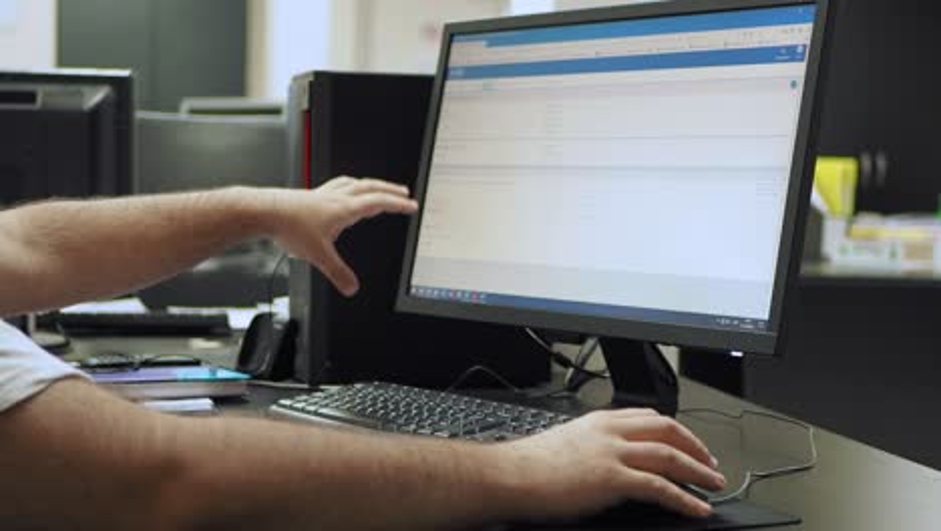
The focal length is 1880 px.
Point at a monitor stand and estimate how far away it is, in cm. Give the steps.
Location: (640, 377)
Opposite edges: (602, 338), (676, 411)
Size in the image = sqrt((676 - 602)^2 + (411 - 338)^2) = 104 px
Actual size ≈ 11.7 cm
Depth = focal length * actual size / size in the image = 1880 * 11.7 / 104 = 211.5 cm
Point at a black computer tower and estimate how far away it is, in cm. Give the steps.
Location: (377, 246)
Opposite edges: (328, 73), (421, 383)
Size in the image = sqrt((421 - 328)^2 + (383 - 73)^2) = 324 px
Actual size ≈ 39.7 cm
Depth = focal length * actual size / size in the image = 1880 * 39.7 / 324 = 230.4 cm
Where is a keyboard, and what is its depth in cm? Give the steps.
Location: (419, 411)
Opposite edges: (278, 403), (568, 419)
Size in the image = sqrt((568 - 278)^2 + (419 - 403)^2) = 290 px
Actual size ≈ 30.5 cm
Depth = focal length * actual size / size in the image = 1880 * 30.5 / 290 = 197.7 cm
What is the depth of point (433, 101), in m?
2.26
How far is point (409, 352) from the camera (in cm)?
231.6
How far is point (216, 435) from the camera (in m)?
1.58
